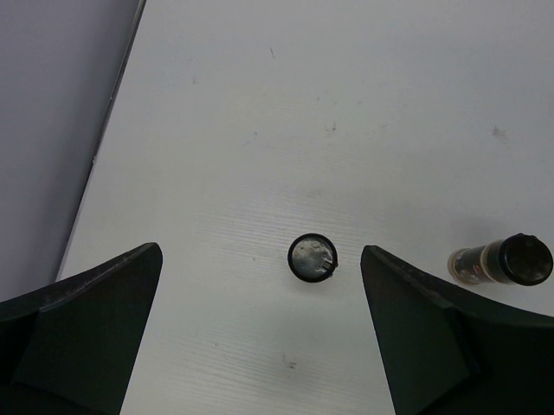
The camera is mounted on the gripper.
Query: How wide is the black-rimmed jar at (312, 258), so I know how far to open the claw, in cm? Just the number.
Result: 4.0
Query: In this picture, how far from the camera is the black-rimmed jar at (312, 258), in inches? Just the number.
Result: 10.8
